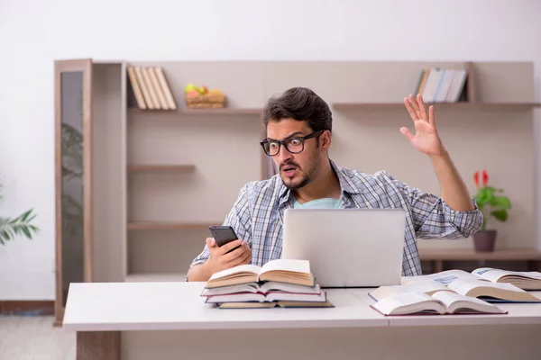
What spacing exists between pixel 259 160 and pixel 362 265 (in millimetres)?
2822

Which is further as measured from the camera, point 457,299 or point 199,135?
point 199,135

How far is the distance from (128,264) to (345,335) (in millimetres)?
3270

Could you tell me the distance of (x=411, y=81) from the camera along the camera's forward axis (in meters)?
4.71

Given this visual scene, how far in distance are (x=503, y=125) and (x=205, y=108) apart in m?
2.09

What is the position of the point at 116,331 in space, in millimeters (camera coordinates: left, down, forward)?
(358, 353, 1569)

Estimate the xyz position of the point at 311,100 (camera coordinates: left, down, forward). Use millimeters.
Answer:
(-150, -292, 2469)

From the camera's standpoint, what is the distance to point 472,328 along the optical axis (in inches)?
65.5

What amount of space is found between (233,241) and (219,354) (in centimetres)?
53

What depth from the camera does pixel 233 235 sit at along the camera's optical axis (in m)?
2.07

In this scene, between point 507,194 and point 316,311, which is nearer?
point 316,311

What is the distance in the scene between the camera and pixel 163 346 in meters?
1.60

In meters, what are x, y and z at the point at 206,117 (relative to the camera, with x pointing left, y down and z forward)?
(0.45, -0.44, 4.72)

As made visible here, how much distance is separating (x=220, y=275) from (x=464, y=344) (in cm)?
63

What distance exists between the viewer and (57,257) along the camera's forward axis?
15.1 ft

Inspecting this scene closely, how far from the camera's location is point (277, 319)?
154cm

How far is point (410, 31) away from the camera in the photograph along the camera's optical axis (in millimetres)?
5086

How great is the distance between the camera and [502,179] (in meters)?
4.73

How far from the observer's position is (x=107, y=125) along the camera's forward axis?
4848mm

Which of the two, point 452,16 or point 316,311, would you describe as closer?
point 316,311

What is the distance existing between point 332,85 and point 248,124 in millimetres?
645
